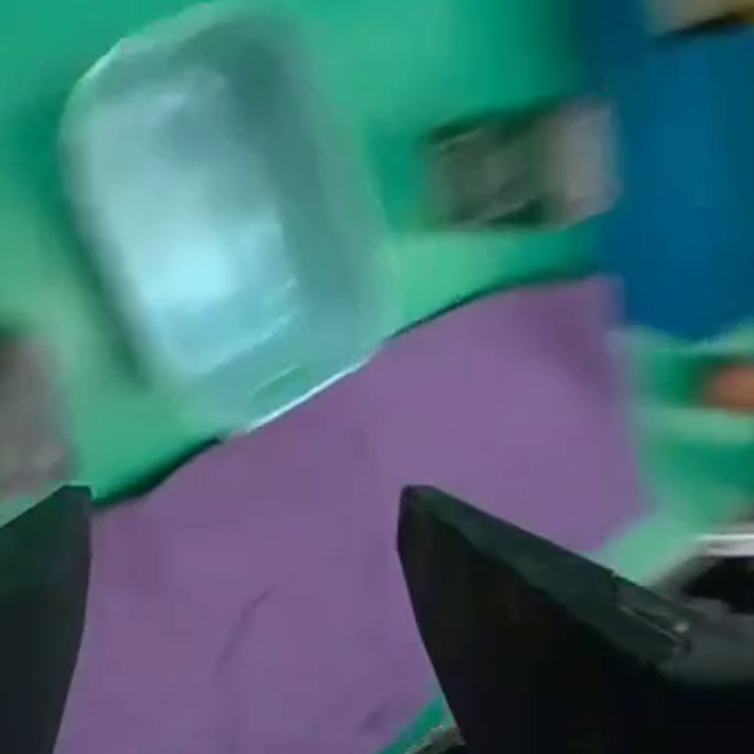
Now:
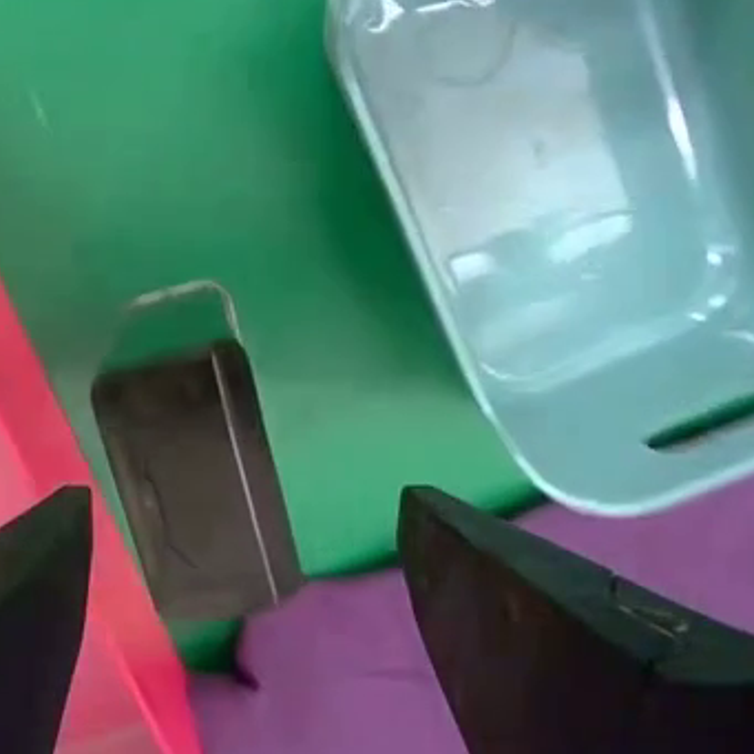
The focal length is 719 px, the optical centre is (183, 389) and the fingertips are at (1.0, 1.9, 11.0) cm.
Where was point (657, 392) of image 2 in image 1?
[260, 370]
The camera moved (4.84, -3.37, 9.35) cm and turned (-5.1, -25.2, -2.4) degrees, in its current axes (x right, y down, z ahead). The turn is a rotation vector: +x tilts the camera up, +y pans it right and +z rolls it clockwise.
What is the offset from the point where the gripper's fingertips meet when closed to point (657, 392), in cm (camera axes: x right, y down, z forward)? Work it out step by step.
Same point in image 1: (260, 370)
Lens distortion: small
Without the rotation = (260, 370) rotated by (5.1, 25.2, 2.4) degrees = (625, 307)
Shift in y = 307 - 392 = -85 px
Pixels from centre = 307 - 389 = -82 px
Depth = (focal length * move down - pixels from centre * move ahead) / shift = (719 * (-3.37) - (-82) * 9.35) / (-85) = (-2423.03 - (-766.7)) / (-85) = -1656.33 / (-85) = 19.5 cm
Right of the camera ≈ 13.1 cm
Down from the camera ≈ 0.1 cm
From the fingertips = (right, down, depth) - fingertips = (13.1, 0.1, 19.5) - (1.0, 1.9, 11.0) = (12.1, -1.8, 8.5) cm
Between the fingers? no
